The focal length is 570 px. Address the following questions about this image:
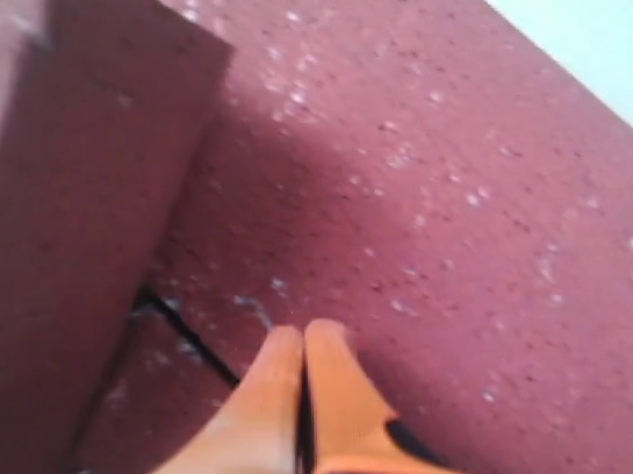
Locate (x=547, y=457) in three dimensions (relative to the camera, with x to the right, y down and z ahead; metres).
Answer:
(0.055, 0.053, 0.141)

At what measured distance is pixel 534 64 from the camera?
149 mm

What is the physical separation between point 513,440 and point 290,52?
112 mm

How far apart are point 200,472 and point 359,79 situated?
0.109 meters

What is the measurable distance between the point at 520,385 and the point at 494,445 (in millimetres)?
16

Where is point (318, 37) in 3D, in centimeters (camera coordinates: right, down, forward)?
(0.1, -5.3, 15.0)

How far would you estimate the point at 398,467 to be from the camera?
0.070m

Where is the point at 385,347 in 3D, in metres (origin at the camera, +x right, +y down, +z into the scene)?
(0.017, 0.027, 0.143)

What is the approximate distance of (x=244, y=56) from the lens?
0.149 meters

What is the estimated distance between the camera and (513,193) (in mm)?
146

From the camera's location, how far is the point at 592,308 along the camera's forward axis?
0.472ft

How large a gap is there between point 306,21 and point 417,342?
8.8 cm

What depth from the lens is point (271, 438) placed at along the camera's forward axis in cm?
7.6

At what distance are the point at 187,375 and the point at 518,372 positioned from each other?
0.081m

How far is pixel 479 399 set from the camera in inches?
5.60

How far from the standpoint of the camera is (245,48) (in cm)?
14.9

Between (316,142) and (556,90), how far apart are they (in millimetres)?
64

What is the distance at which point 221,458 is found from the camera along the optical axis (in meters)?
0.071
